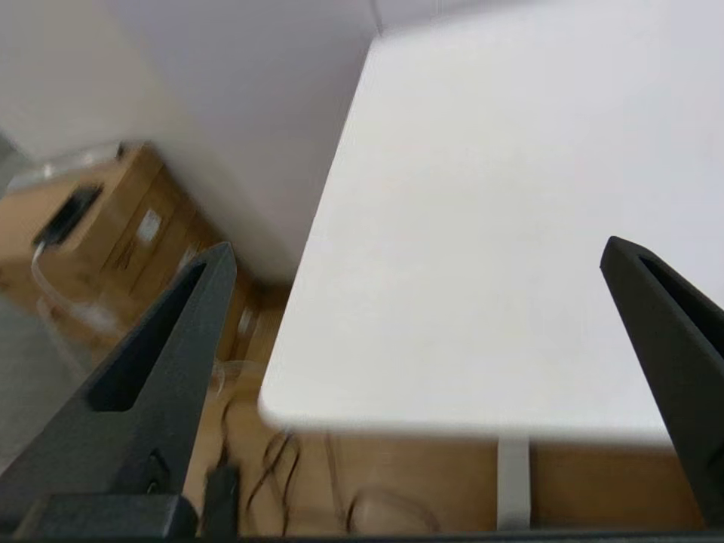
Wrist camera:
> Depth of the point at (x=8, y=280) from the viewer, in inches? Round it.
43 in.
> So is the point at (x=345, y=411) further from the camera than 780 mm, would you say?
No.
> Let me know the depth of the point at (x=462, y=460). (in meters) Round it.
1.06 m.
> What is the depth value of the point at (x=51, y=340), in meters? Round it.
1.90 m.
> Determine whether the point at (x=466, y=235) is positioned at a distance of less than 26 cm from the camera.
No.
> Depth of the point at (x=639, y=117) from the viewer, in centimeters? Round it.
44 cm.
